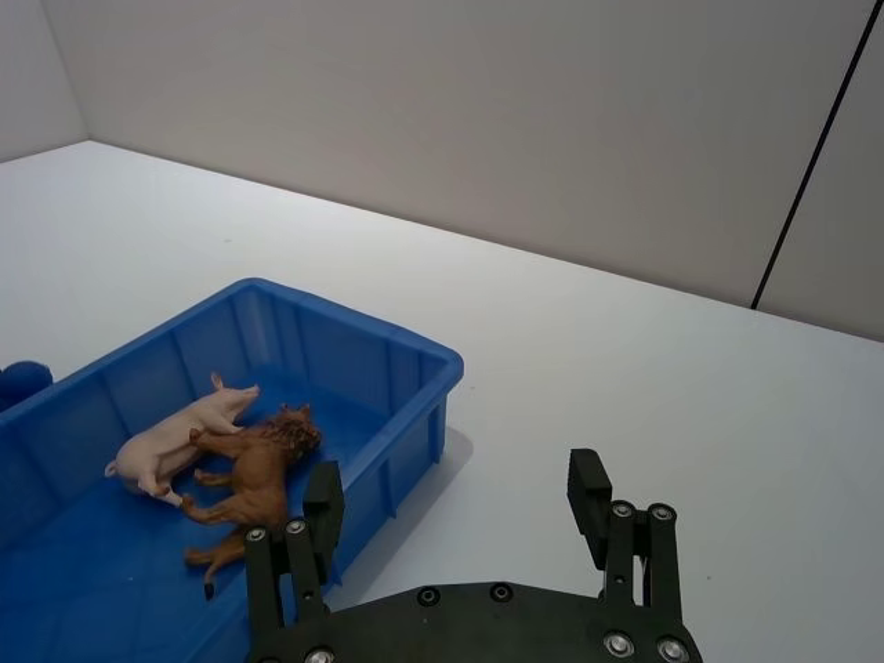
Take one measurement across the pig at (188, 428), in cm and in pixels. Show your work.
True span ≈ 8.1 cm
Endpoints: (138, 491), (223, 385)
Apparent span = sqrt((223 - 138)^2 + (491 - 385)^2) = 136 px
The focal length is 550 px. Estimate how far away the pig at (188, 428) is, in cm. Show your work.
Distance = focal length * true span / apparent span = 550 * 8.1 / 136 = 32.8 cm
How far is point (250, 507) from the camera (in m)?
0.29
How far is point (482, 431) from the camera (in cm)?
36.4
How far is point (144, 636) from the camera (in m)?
0.25
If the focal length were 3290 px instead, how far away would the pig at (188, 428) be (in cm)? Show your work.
Distance = focal length * true span / apparent span = 3290 * 8.1 / 136 = 195.9 cm
